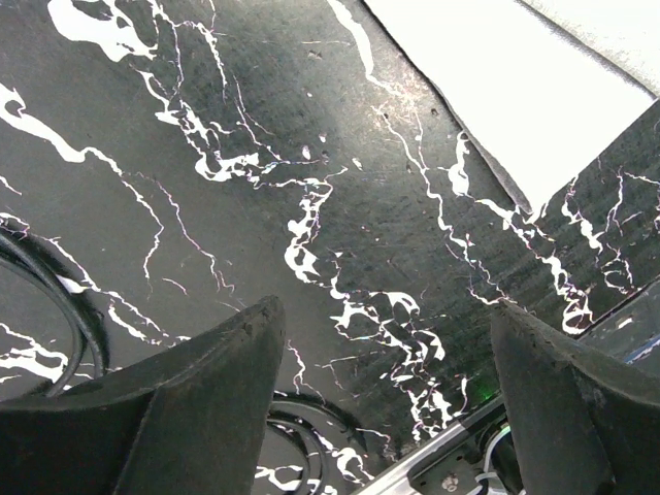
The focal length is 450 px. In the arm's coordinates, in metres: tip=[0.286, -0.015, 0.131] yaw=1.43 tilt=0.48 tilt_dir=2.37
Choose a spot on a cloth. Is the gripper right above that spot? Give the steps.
Cloth: at (545, 102)
Going straight down, the gripper lands at: (326, 187)
Gap right in the image ≈ 0.130 m
Gap up in the image ≈ 0.040 m
Image right, in the arm's axes = (cos(yaw), sin(yaw)) = (cos(1.43), sin(1.43)) = (0.140, 0.990)
Image up, in the arm's axes = (-sin(yaw), cos(yaw)) = (-0.990, 0.140)
Move = gap right × image right + gap up × image up = 0.130 × (0.140, 0.990) + 0.040 × (-0.990, 0.140) = (-0.021, 0.134) m
Target = tip + move = (0.286, -0.015) + (-0.021, 0.134) = (0.265, 0.119) m
Length of the move = √((-0.021)² + 0.134²) = 0.136 m
Lined up (within 0.02 m)? 0.136 ≥ 0.02, so no
